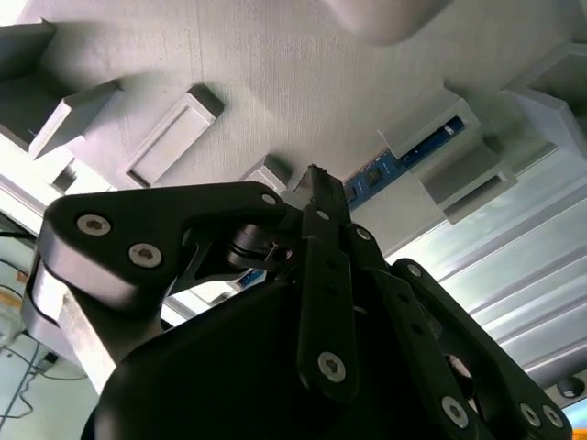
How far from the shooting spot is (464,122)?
0.495 ft

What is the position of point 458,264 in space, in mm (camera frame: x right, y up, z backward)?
(103, -29, -224)

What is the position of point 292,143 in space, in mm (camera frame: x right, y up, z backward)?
(0, 37, -181)

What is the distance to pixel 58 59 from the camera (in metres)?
0.16

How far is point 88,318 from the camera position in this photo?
0.07 metres

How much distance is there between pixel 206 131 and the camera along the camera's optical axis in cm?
17.9

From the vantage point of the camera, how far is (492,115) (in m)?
0.17

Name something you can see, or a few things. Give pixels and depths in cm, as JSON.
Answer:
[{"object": "gray slotted tray", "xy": [176, 136], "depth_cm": 17.1}]

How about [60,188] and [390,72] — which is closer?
[390,72]

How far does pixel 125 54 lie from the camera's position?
0.16 meters

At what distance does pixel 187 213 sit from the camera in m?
0.09

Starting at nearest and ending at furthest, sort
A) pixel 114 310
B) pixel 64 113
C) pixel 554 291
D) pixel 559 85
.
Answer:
1. pixel 114 310
2. pixel 64 113
3. pixel 559 85
4. pixel 554 291

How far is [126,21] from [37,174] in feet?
0.34

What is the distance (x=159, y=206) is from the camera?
0.09 meters

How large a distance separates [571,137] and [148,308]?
0.523ft

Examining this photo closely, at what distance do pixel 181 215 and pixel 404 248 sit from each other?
0.16 m

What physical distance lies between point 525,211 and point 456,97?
9.7 cm

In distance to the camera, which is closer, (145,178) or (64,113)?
(64,113)
